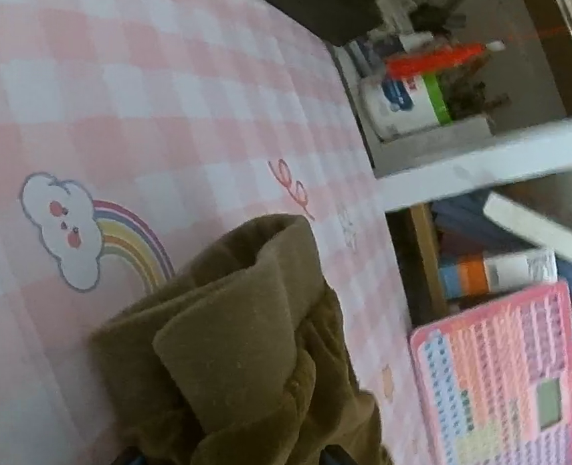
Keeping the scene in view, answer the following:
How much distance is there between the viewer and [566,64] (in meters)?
0.607

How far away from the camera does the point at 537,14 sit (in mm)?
666

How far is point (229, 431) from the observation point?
0.411ft

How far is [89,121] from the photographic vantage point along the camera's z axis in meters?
0.176

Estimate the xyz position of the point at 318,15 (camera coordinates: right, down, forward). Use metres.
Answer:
(0.036, -0.224, 0.480)

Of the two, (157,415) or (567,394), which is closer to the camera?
(157,415)

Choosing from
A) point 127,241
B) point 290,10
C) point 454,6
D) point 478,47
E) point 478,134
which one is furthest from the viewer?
point 454,6

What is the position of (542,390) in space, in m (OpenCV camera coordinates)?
(0.327, 0.180, 0.547)

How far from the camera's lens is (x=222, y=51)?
300mm

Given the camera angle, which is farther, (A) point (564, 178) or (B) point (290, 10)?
(A) point (564, 178)

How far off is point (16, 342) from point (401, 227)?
541 mm

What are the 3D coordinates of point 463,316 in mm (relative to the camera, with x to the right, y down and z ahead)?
(199, 86, 529)

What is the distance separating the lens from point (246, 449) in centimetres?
12.2

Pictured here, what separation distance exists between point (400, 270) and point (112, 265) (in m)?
0.482

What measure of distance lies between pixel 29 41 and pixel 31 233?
0.249ft

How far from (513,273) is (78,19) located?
51.9 cm

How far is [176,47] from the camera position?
252mm

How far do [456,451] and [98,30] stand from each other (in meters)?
0.574

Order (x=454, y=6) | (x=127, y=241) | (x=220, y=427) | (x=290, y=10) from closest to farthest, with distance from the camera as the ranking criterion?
(x=220, y=427)
(x=127, y=241)
(x=290, y=10)
(x=454, y=6)

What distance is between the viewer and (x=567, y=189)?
73.0 centimetres

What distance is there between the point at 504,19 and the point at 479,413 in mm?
631

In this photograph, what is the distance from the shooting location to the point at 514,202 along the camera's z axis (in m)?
0.507

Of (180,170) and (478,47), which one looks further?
(478,47)
